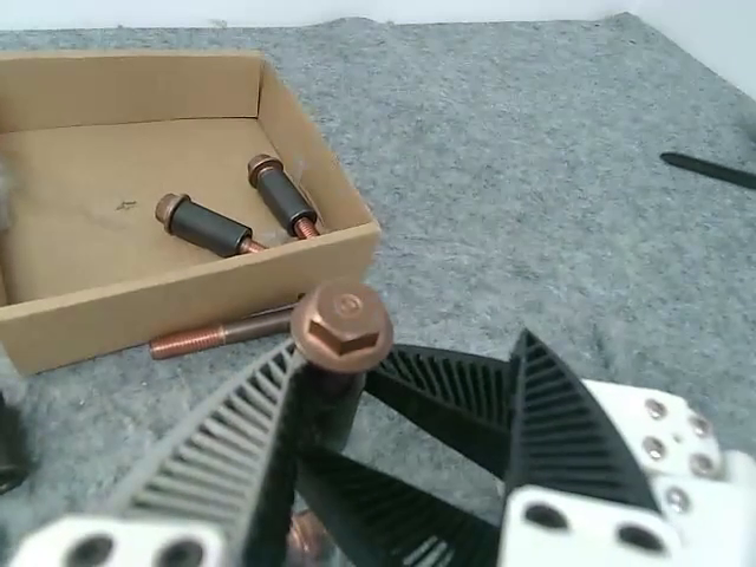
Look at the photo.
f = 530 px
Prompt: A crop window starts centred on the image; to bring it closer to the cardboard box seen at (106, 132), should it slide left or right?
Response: left

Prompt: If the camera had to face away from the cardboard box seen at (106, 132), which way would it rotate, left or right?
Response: right

